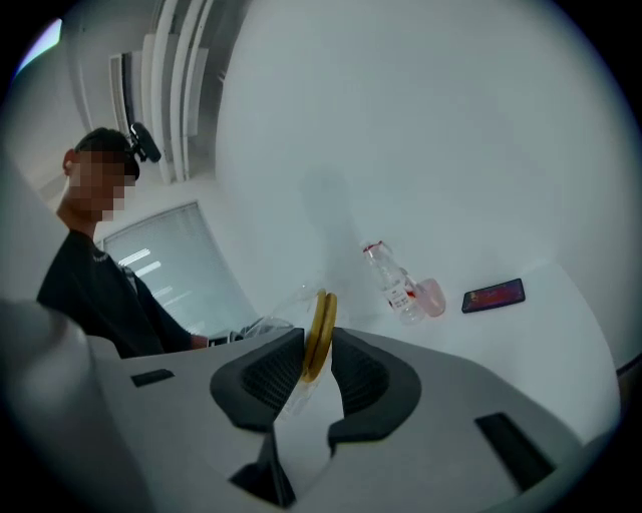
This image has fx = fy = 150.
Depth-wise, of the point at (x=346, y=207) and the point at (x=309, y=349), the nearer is the point at (x=309, y=349).
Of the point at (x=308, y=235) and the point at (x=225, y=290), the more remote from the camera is the point at (x=225, y=290).
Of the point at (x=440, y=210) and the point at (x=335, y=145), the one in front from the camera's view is the point at (x=440, y=210).
